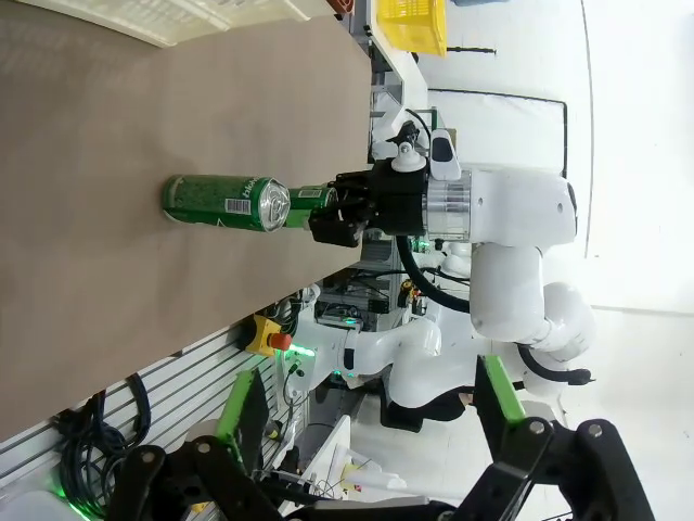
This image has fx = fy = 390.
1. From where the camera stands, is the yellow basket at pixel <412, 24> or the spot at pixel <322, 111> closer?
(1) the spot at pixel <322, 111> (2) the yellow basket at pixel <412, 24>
(1) the spot at pixel <322, 111>
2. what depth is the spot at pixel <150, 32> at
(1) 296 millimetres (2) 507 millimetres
(1) 296 millimetres
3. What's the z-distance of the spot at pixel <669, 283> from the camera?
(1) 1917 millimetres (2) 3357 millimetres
(2) 3357 millimetres
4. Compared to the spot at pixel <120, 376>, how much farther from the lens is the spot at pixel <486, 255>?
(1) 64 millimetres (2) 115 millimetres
(2) 115 millimetres
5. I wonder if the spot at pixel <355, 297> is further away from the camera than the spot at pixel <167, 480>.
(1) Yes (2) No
(1) Yes
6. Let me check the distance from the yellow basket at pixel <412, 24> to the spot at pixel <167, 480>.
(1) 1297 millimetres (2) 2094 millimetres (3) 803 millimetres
(1) 1297 millimetres
